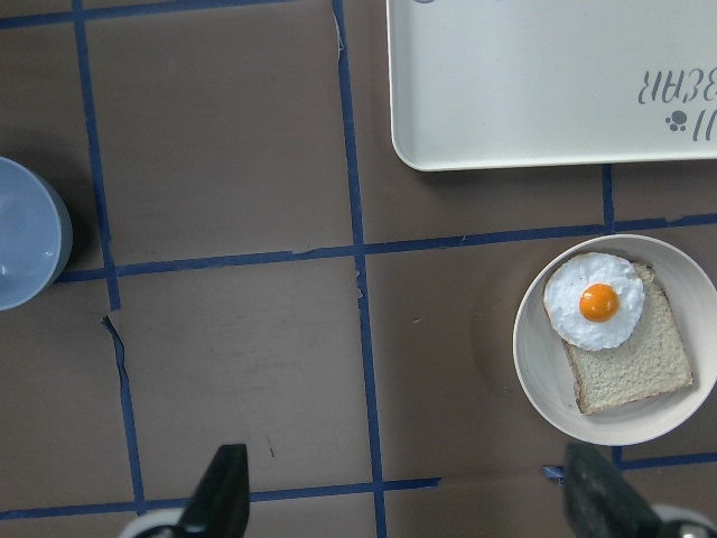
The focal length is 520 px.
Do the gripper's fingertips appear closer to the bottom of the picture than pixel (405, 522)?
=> No.
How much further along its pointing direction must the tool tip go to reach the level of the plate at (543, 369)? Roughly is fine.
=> Close to 33 centimeters.
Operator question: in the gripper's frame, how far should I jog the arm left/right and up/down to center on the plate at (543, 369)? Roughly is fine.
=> You'd move 16 centimeters to the right and 7 centimeters down.
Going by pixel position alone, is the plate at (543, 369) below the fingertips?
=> No.
